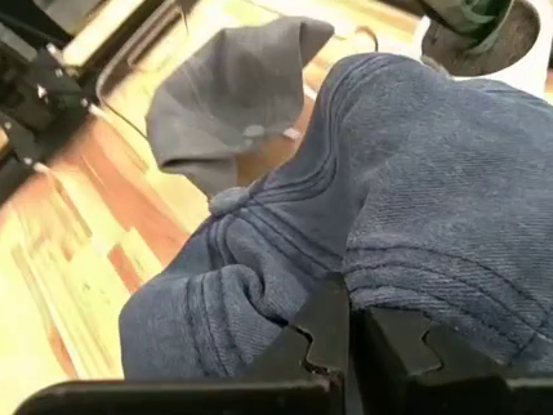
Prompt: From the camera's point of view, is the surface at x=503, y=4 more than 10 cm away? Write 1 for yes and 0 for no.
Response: 1

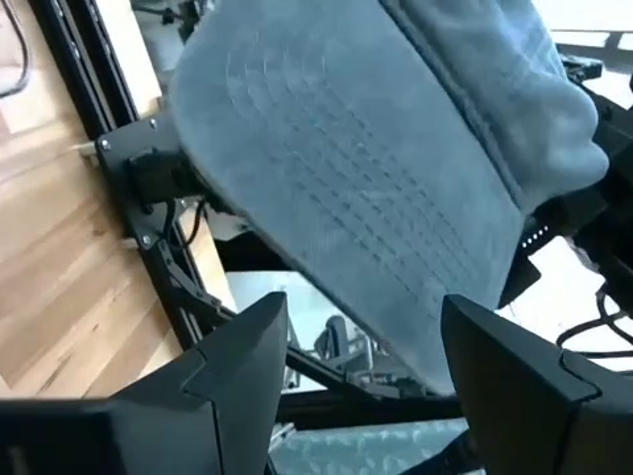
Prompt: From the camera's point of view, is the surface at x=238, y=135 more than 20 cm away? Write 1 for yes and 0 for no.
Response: 0

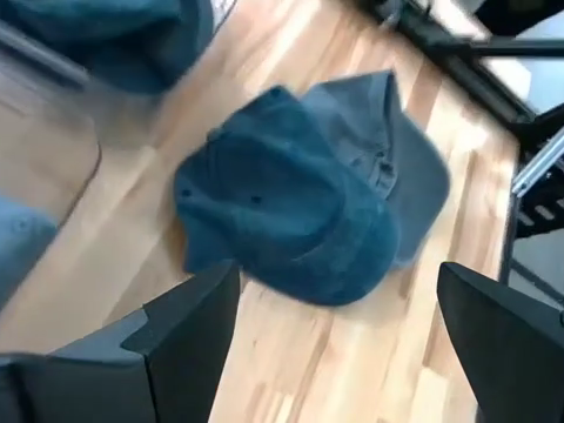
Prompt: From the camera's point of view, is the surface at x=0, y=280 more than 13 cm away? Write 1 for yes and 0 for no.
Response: 1

